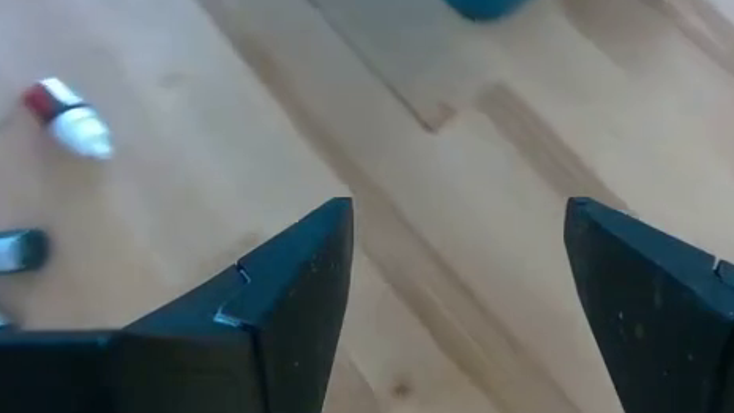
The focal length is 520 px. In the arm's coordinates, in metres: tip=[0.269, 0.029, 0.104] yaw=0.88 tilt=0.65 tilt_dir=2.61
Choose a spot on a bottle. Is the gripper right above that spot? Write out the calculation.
Bottle: pixel (74, 125)
Where the gripper would land: (479, 258)
Error right in the picture: about -0.179 m
Error up in the picture: about 0.057 m
Picture right, in the arm's axes = (cos(yaw), sin(yaw)) = (cos(0.88), sin(0.88)) = (0.637, 0.771)
Picture up, in the arm's axes = (-sin(yaw), cos(yaw)) = (-0.771, 0.637)
Move = error right * picture right + error up * picture up = -0.179 * (0.637, 0.771) + 0.057 * (-0.771, 0.637) = (-0.158, -0.102) m
Target = tip + move = (0.269, 0.029) + (-0.158, -0.102) = (0.111, -0.073) m
Distance to move = sqrt((-0.158)^2 + (-0.102)^2) = 0.188 m
Lined up (within 0.02 m)? 0.188 >= 0.02, so no
